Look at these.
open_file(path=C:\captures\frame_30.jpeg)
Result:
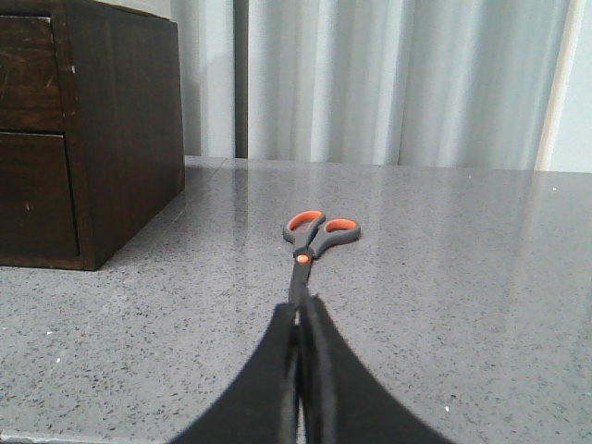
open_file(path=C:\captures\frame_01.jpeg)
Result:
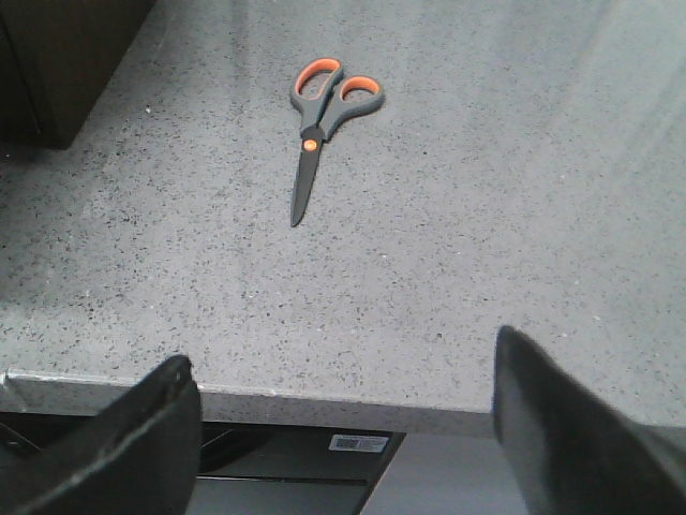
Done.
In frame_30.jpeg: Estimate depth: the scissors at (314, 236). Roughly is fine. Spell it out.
Forty-six centimetres.
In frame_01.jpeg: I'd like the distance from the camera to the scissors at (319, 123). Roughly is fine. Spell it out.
Forty-two centimetres.
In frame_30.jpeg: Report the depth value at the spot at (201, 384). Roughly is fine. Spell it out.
Twenty-six centimetres.
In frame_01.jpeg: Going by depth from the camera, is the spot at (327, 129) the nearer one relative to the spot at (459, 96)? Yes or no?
Yes.
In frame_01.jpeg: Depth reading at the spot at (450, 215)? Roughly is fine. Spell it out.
Thirty-nine centimetres.
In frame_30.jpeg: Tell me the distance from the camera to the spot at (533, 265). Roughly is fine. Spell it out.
Forty-three centimetres.
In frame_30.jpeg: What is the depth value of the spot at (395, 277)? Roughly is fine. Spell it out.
Thirty-nine centimetres.
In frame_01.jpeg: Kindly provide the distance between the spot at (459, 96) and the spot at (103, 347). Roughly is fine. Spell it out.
Thirty-seven centimetres.
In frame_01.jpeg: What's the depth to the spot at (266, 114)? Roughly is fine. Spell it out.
Forty-three centimetres.
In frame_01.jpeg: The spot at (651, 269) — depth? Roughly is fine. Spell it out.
Thirty-eight centimetres.
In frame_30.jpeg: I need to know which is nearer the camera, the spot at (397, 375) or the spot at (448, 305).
The spot at (397, 375).
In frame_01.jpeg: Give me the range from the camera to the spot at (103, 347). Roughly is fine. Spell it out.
Twenty-nine centimetres.
